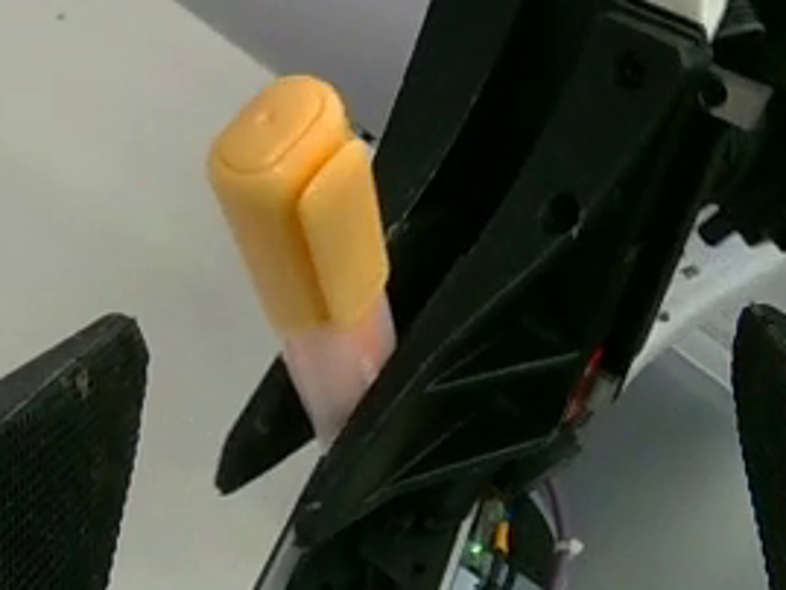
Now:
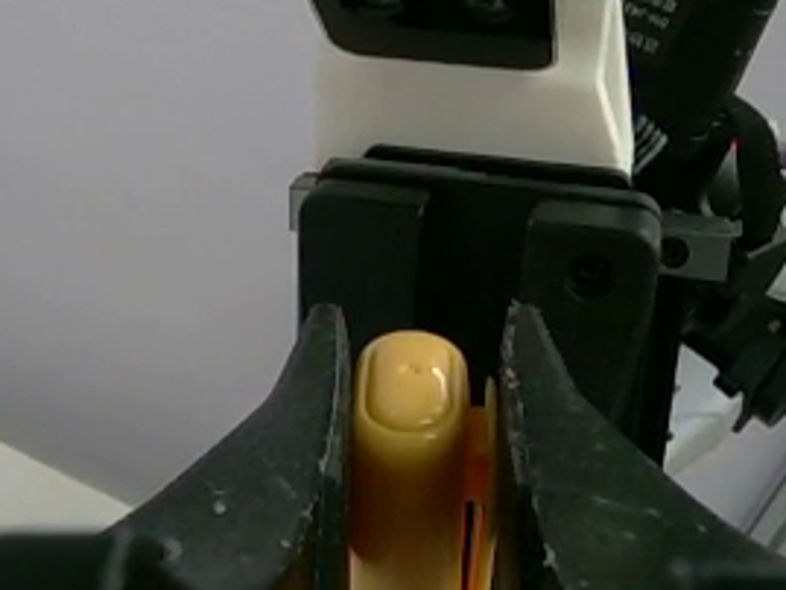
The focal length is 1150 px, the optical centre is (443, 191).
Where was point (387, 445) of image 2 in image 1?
moved
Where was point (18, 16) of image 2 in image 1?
out of view
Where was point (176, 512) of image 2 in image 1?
on the gripper
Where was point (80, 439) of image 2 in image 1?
[286, 35]
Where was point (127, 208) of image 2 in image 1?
out of view
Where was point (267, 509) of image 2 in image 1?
on the gripper
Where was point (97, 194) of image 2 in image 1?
out of view
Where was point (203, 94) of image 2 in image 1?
out of view
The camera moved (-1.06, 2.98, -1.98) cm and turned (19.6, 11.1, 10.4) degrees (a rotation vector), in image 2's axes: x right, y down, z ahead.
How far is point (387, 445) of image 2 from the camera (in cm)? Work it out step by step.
Match in image 1: it moved, so can't triangulate
Depth by eye: about 12.4 cm
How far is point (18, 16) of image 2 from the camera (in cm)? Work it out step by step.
Match in image 1: out of view, so can't triangulate
Depth by eye: about 75.4 cm
